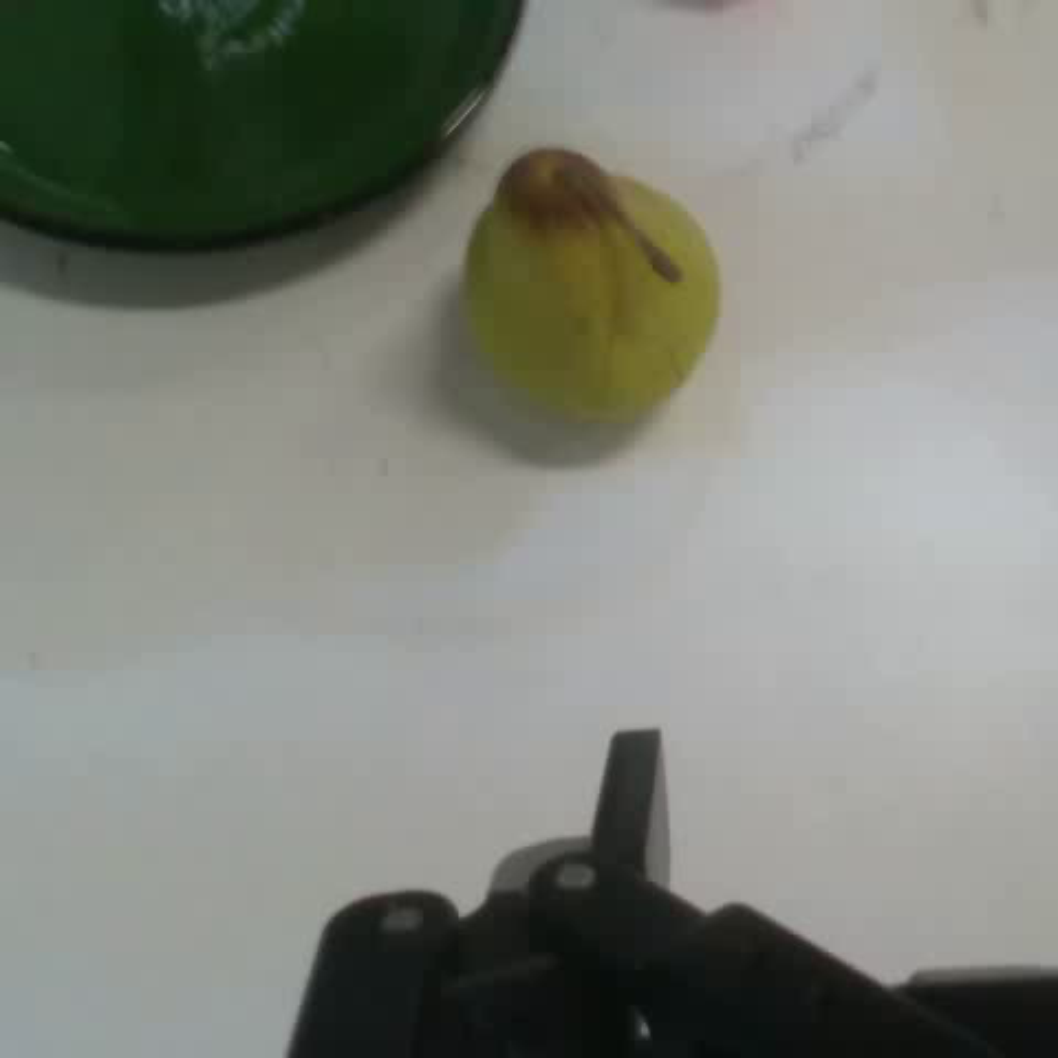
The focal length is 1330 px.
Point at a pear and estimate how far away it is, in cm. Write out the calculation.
Position in the image: (589, 285)
Opposite edges: (470, 237), (702, 354)
Apparent span = √((702 - 470)² + (354 - 237)²) = 260 px
True span ≈ 7.8 cm
Depth = focal length × true span / apparent span = 1330 × 7.8 / 260 = 39.9 cm
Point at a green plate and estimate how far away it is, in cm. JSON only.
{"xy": [199, 111], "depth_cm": 44.3}
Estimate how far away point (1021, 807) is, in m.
0.426
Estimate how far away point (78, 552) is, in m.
0.410
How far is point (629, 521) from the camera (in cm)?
43.4
